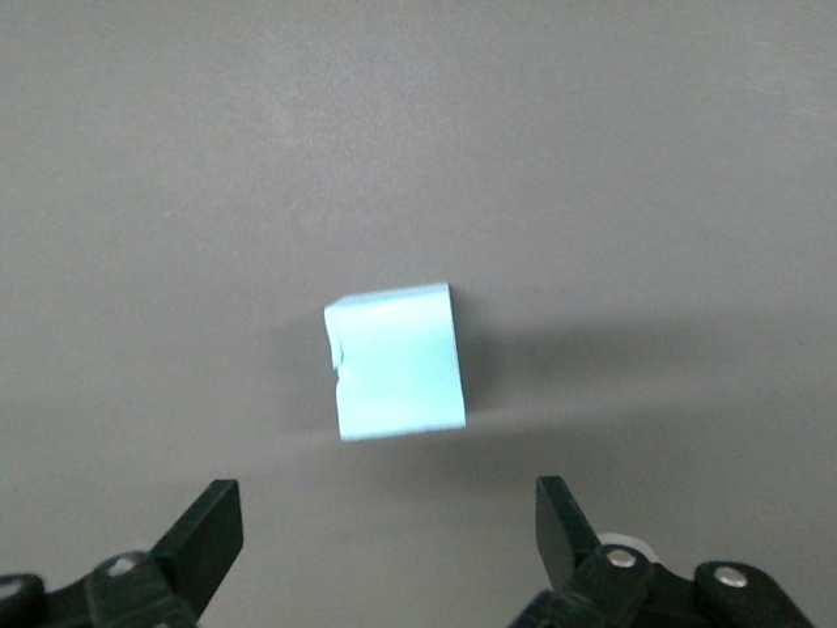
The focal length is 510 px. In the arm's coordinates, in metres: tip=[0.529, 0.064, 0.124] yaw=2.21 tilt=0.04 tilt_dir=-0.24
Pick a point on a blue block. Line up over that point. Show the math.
Blue block: pixel (394, 339)
Spot straight below the gripper: (406, 429)
Offset right in the image ≈ -0.005 m
Offset up in the image ≈ 0.044 m
Image right, in the arm's axes = (cos(yaw), sin(yaw)) = (cos(2.21), sin(2.21)) = (-0.597, 0.803)
Image up, in the arm's axes = (-sin(yaw), cos(yaw)) = (-0.803, -0.597)
Move = offset right × image right + offset up × image up = -0.005 × (-0.597, 0.803) + 0.044 × (-0.803, -0.597) = (-0.032, -0.030) m
New position = tip + move = (0.529, 0.064) + (-0.032, -0.030) = (0.497, 0.034) m
Distance to move = √((-0.032)² + (-0.030)²) = 0.044 m
Already lined up (within 0.02 m)? 0.044 ≥ 0.02, so no
